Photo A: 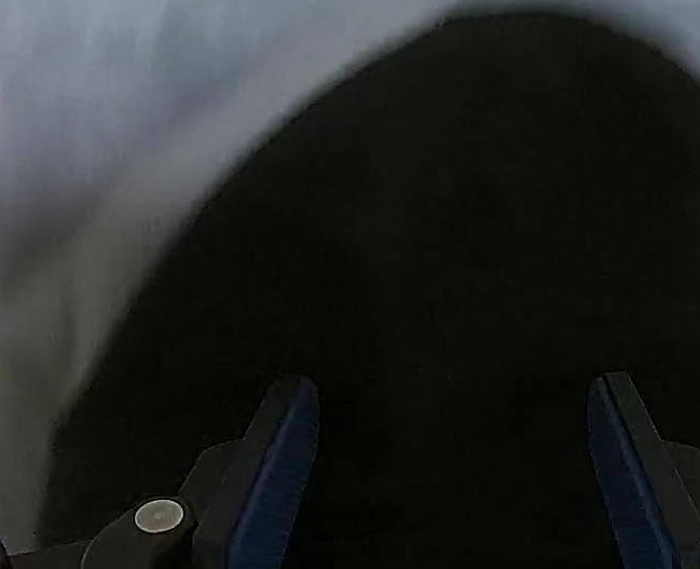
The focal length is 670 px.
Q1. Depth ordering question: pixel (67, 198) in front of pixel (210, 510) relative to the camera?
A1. no

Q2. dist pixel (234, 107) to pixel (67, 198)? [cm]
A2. 6.0 cm

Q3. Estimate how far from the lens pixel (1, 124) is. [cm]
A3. 17.5 cm

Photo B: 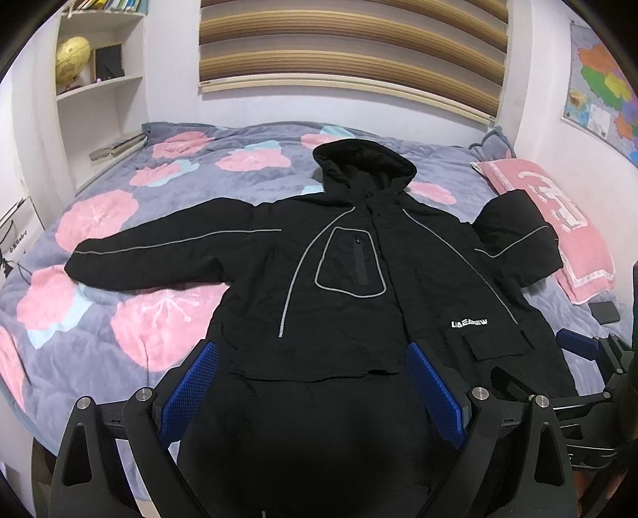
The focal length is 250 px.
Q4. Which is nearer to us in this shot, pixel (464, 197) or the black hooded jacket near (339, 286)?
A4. the black hooded jacket near (339, 286)

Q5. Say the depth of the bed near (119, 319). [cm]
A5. 27.2 cm

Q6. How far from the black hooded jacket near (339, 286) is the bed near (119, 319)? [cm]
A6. 32.7 cm

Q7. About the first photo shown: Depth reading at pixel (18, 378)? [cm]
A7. 15.6 cm

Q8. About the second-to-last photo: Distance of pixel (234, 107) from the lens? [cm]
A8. 20.3 cm

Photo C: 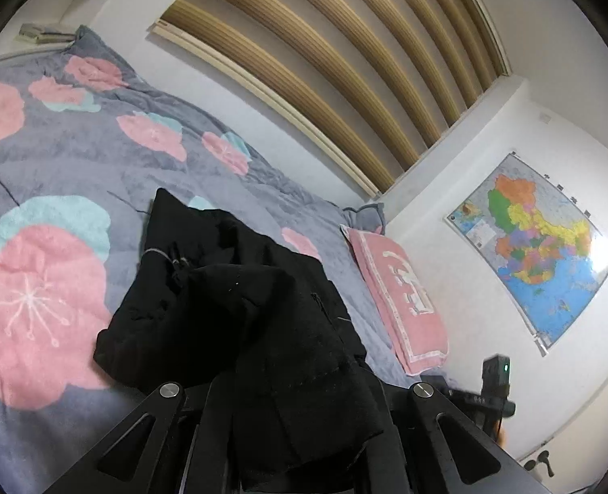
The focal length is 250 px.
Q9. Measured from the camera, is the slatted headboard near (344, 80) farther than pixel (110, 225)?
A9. yes

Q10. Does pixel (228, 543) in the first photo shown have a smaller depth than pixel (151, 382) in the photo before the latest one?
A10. yes

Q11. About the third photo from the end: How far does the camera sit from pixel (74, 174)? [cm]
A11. 17.9 cm

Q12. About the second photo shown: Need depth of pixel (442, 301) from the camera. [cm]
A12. 32.8 cm

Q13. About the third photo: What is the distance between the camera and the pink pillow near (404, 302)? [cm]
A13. 84.4 cm

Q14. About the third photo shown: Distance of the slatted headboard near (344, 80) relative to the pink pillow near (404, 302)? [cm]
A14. 89.0 cm

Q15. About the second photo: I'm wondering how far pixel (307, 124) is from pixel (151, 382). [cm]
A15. 100.7 cm

